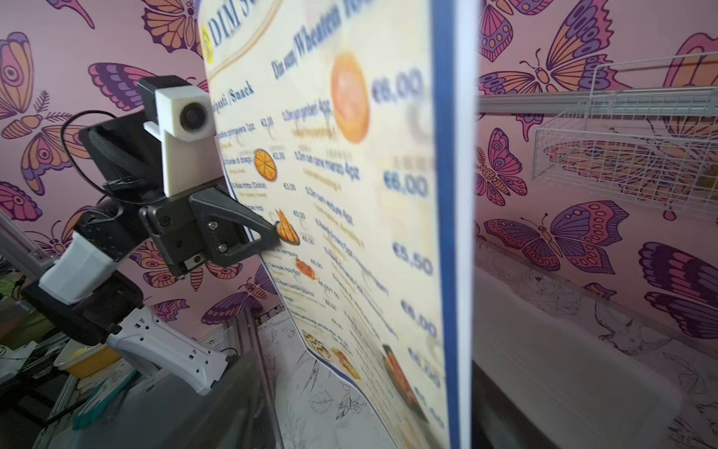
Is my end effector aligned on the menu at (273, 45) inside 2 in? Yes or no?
no

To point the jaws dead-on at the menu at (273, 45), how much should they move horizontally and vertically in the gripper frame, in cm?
3.3 cm to the left, 10.1 cm up

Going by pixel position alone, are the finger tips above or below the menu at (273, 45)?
below

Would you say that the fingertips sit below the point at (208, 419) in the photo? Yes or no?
no

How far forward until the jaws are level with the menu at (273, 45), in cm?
5.7 cm

